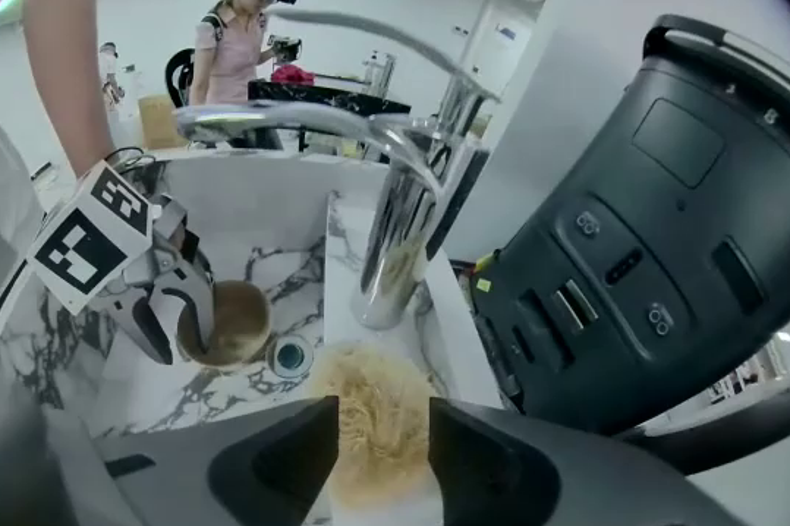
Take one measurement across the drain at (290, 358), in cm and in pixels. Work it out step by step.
Physical size: about 5.6 cm
Endpoints: (290, 334), (290, 377)
Size in the image = 377 - 334 = 43 px
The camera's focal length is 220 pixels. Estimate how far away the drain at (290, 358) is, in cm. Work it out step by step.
Distance = focal length * physical size / size in the image = 220 * 5.6 / 43 = 28.7 cm
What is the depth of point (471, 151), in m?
0.093
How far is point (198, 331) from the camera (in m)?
0.196
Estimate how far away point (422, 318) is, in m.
0.188
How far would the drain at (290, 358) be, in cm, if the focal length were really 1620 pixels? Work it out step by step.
Distance = focal length * physical size / size in the image = 1620 * 5.6 / 43 = 211.0 cm
